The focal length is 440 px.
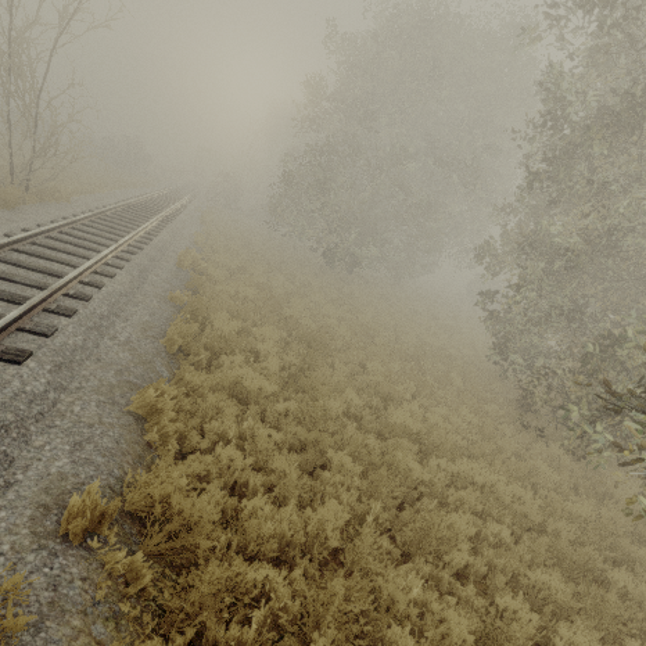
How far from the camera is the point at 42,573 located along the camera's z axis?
10.7ft

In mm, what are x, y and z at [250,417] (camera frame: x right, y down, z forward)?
(-1131, 1522, 6874)

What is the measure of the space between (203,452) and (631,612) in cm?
627

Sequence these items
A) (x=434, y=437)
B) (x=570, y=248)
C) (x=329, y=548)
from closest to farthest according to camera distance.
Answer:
1. (x=329, y=548)
2. (x=434, y=437)
3. (x=570, y=248)

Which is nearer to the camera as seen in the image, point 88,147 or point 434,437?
point 434,437

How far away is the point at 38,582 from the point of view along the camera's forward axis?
3163 millimetres

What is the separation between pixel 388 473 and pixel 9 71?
17.1 meters

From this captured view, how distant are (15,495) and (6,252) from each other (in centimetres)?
736

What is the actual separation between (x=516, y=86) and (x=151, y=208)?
65.9 ft

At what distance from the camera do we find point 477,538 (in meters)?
6.38

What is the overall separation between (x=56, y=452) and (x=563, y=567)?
6991mm

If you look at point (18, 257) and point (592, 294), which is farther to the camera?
point (592, 294)

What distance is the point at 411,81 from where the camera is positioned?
20816 millimetres

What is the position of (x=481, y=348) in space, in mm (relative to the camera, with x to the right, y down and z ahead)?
(7241, 1257, 19951)

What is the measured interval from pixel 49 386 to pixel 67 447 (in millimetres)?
1187

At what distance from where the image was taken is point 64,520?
360 cm

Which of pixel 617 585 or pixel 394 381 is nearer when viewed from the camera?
pixel 617 585

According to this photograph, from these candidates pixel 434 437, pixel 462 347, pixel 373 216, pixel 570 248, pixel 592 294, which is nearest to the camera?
pixel 434 437

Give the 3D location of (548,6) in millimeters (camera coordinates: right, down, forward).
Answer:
(5080, -7023, 10605)

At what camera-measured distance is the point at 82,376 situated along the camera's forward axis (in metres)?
6.14

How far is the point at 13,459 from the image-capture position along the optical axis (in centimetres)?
424

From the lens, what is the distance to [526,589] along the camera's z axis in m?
5.59

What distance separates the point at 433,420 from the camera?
30.3ft
